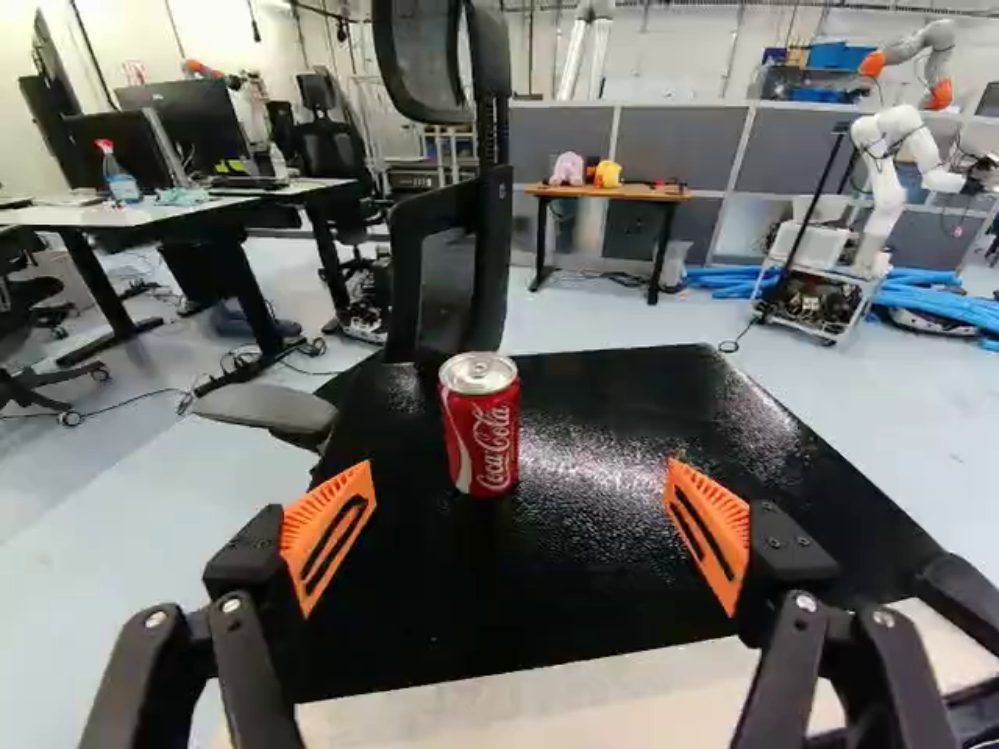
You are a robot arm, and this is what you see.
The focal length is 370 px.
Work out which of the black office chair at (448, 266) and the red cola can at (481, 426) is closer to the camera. The red cola can.
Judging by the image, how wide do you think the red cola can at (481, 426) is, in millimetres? 56 millimetres.
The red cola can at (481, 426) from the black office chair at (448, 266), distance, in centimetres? 40.1 centimetres.
